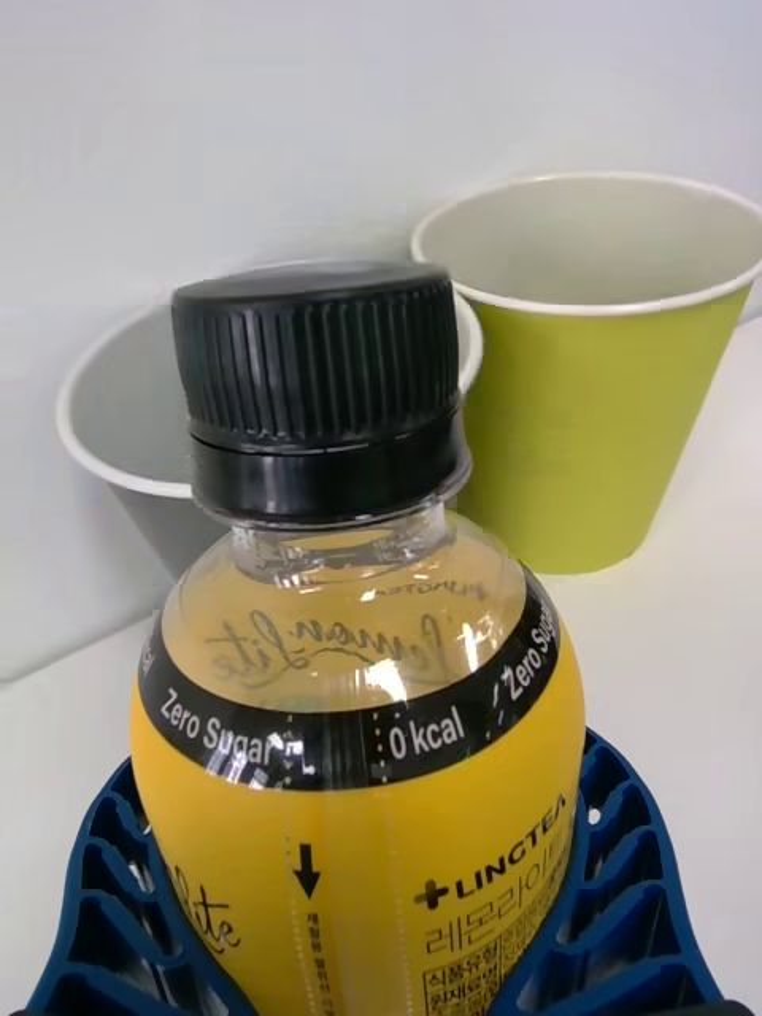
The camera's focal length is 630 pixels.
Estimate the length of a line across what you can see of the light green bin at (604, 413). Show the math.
Physical span: about 27.9 cm
Edges: (585, 175), (585, 572)
Span in pixels = 572 - 175 = 397 px
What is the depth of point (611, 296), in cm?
45.6
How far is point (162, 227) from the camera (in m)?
0.344
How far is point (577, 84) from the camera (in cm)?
41.9
